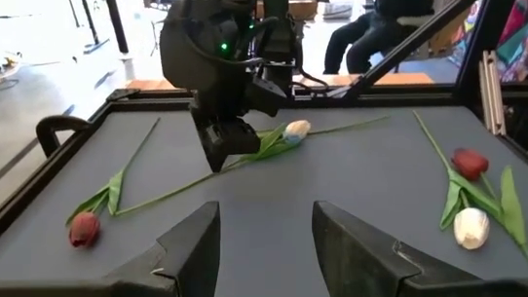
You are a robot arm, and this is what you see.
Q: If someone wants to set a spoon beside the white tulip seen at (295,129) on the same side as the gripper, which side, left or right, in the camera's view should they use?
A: Left.
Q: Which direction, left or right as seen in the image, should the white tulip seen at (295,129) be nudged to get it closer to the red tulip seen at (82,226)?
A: Left.
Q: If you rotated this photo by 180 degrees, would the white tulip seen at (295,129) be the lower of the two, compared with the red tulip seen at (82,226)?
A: Yes.
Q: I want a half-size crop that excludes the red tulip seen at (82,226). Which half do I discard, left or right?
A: Left.
